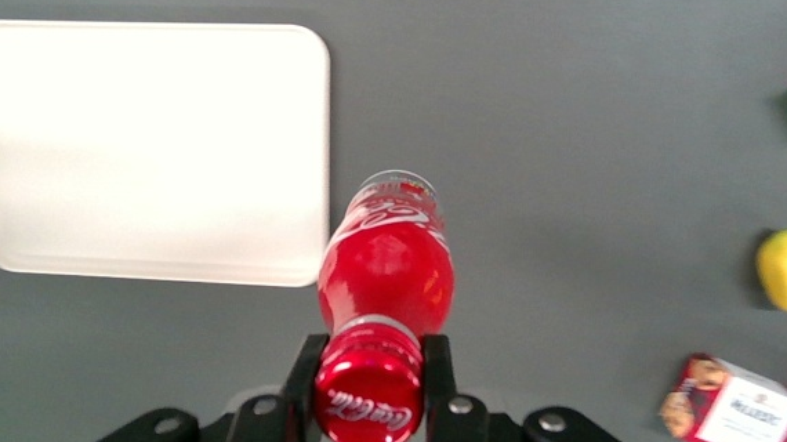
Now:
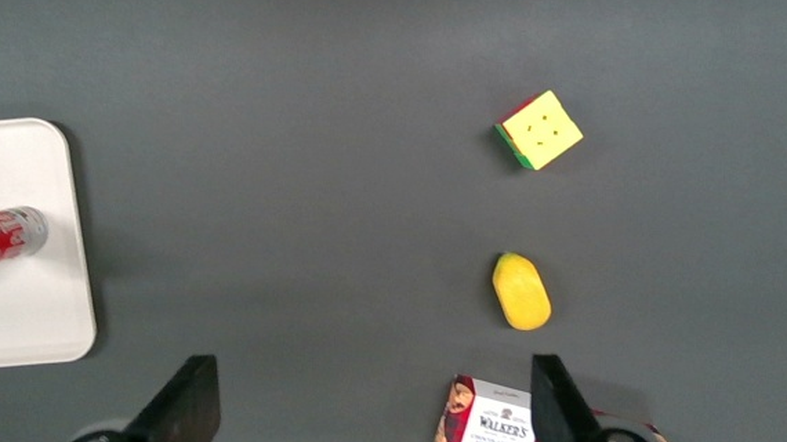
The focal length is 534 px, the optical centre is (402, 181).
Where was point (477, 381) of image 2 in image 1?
[720, 361]
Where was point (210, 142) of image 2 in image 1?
[479, 73]
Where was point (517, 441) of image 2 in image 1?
[766, 428]
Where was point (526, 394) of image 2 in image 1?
[774, 381]
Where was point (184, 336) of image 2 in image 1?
hidden
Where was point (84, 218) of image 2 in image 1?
[333, 138]
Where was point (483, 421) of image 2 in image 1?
[736, 404]
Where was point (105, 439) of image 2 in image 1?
on the gripper
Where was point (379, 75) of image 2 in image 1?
[674, 21]
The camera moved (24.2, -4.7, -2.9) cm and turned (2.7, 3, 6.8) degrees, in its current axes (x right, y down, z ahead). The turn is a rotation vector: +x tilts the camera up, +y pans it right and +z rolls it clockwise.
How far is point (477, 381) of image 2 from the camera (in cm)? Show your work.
Match in image 1: (720, 361)
Lens distortion: small
Corrected for the turn = (720, 361) rotated by (-2.7, -3, -6.8) degrees = (708, 346)
Disparity in x = 708 − 477 = 231 px
Pixels from centre = 708 − 402 = 306 px
Depth = (focal length × move right − pixels from centre × move ahead) / disparity = (534 × 24.2 − 306 × (-2.9)) / 231 = (12922.8 − (-887.4)) / 231 = 13810.2 / 231 = 59.8 cm
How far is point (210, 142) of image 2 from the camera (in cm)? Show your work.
Match in image 1: (479, 73)
Lens distortion: small
Corrected for the turn = (479, 73) rotated by (-2.7, -3, -6.8) degrees = (439, 93)
Disparity in x = 439 − 210 = 229 px
Pixels from centre = 439 − 402 = 37 px
Depth = (focal length × move right − pixels from centre × move ahead) / disparity = (534 × 24.2 − 37 × (-2.9)) / 229 = (12922.8 − (-107.3)) / 229 = 13030.1 / 229 = 56.9 cm
